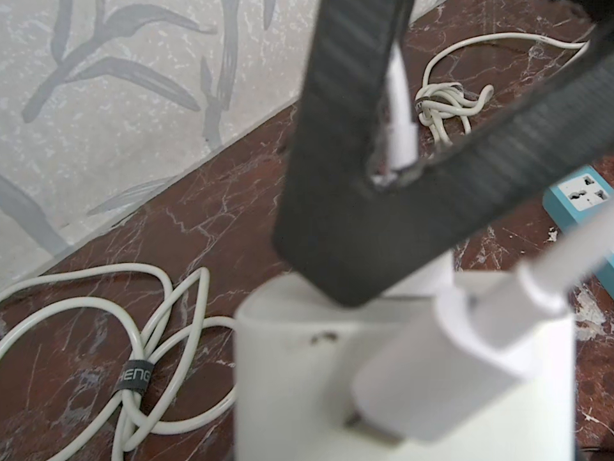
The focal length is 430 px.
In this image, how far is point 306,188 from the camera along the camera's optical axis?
58mm

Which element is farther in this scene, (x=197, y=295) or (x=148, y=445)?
(x=197, y=295)

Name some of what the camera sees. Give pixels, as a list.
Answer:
- white charger block [303, 418]

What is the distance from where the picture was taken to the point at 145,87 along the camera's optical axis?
1.800ft

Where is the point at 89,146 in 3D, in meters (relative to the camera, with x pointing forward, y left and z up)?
(0.550, 0.237, 0.094)

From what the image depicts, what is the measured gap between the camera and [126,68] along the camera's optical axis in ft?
1.734

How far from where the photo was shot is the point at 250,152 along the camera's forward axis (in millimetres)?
573

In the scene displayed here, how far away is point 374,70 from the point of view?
0.165ft

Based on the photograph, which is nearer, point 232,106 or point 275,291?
point 275,291

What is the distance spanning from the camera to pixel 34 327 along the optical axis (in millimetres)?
498

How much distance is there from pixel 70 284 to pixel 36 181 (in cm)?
11.4

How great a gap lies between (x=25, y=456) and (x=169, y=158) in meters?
0.314

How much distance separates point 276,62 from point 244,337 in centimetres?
61.0

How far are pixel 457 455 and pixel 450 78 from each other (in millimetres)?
567

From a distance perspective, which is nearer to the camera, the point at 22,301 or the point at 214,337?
the point at 214,337

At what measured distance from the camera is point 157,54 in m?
0.538

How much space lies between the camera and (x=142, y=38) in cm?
52.0

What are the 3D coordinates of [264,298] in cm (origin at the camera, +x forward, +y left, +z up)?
(6.5, 0.5, -0.9)
